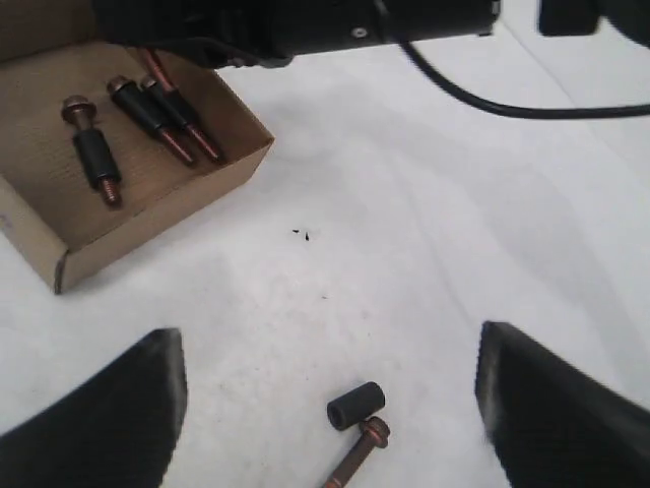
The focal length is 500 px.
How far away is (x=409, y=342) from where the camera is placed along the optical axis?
360 millimetres

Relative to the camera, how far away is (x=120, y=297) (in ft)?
0.92

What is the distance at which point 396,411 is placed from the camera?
0.33m

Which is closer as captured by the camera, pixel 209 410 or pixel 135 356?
pixel 135 356

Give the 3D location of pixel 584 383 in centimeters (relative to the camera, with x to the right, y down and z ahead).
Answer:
(4.5, 2.8, 8.7)

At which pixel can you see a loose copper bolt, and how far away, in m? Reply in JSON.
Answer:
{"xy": [355, 463], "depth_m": 0.287}

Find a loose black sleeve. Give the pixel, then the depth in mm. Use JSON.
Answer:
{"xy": [355, 406], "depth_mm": 297}

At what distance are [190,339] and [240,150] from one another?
13.0cm

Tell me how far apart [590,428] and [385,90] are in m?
0.45

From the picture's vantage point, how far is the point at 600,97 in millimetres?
622

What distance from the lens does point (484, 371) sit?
0.11m

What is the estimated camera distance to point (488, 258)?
442mm

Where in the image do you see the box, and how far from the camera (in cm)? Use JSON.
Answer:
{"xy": [153, 218], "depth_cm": 27.8}

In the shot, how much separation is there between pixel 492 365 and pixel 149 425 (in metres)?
0.07

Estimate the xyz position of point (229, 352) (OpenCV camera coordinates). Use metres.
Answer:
(-0.057, 0.076, 0.295)

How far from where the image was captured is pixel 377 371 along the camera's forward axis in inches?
13.18

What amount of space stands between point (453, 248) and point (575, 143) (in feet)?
0.97

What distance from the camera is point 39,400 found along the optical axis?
241 millimetres

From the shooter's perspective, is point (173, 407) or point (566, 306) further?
point (566, 306)
